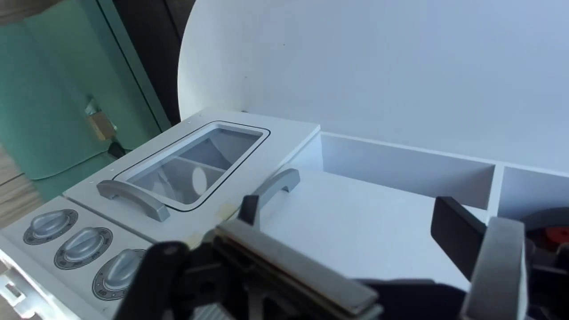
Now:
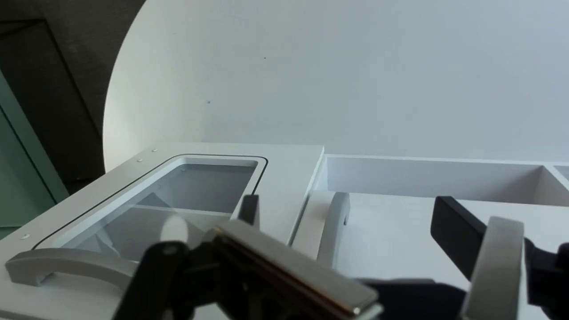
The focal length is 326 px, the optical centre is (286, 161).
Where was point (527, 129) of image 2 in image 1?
[503, 129]
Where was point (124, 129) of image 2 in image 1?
[190, 92]
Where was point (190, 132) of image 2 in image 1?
[233, 99]
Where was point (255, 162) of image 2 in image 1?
[261, 133]
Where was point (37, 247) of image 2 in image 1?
[115, 178]
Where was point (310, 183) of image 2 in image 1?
[288, 157]
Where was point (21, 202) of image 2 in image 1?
[139, 132]
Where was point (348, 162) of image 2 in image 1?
[335, 140]
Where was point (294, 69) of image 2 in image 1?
[306, 56]
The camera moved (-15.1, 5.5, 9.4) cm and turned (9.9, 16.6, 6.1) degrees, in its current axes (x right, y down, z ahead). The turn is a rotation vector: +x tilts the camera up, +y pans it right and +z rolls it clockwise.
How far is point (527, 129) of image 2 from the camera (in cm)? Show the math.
Match in image 1: (503, 129)
Lens distortion: small
Without the rotation = (503, 129) rotated by (-9.9, -16.6, -6.1) degrees = (384, 171)
Disparity in x = 384 - 527 = -143 px
Pixels from centre = 384 - 286 = 98 px
Depth = (focal length · move right - pixels from centre · move ahead) / disparity = (326 · (-15.1) - 98 · 9.4) / (-143) = (-4922.6 - 921.2) / (-143) = -5843.8 / (-143) = 40.9 cm
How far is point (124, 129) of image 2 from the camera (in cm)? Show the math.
Match in image 1: (190, 92)
Lens distortion: small
Without the rotation = (190, 92) rotated by (-9.9, -16.6, -6.1) degrees = (73, 161)
Disparity in x = 73 - 124 = -51 px
Pixels from centre = 73 - 286 = -213 px
Depth = (focal length · move right - pixels from centre · move ahead) / disparity = (326 · (-15.1) - (-213) · 9.4) / (-51) = (-4922.6 - (-2002.2)) / (-51) = -2920.4 / (-51) = 57.3 cm
